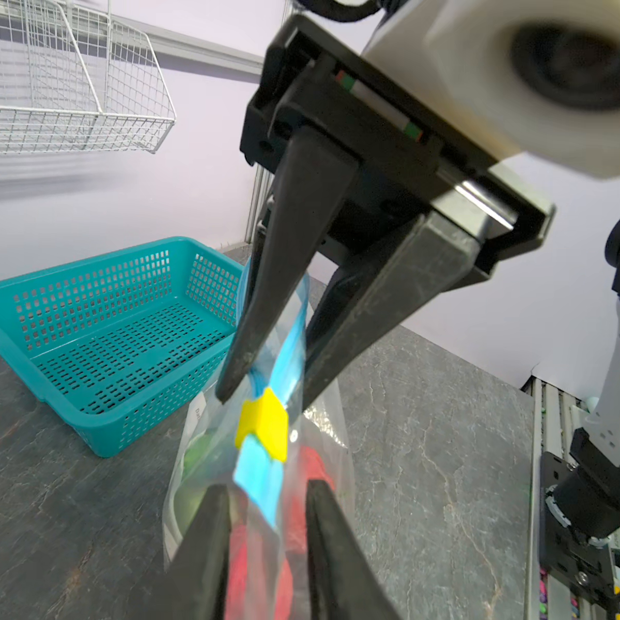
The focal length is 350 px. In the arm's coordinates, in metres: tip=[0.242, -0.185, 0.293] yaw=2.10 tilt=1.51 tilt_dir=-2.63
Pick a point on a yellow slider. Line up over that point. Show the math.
Yellow slider: pixel (263, 424)
Where the gripper would land: below the image
Error right in the image ≈ -0.002 m
Error up in the image ≈ 0.007 m
Image right, in the arm's axes = (cos(yaw), sin(yaw)) = (cos(2.10), sin(2.10)) = (-0.505, 0.863)
Image up, in the arm's axes = (-sin(yaw), cos(yaw)) = (-0.863, -0.505)
Move = error right × image right + error up × image up = -0.002 × (-0.505, 0.863) + 0.007 × (-0.863, -0.505) = (-0.005, -0.005) m
Goal = tip + move = (0.242, -0.185) + (-0.005, -0.005) = (0.237, -0.190) m
Distance to move = √((-0.005)² + (-0.005)²) = 0.007 m
Already lined up (within 0.02 m)? 0.007 < 0.02, so yes
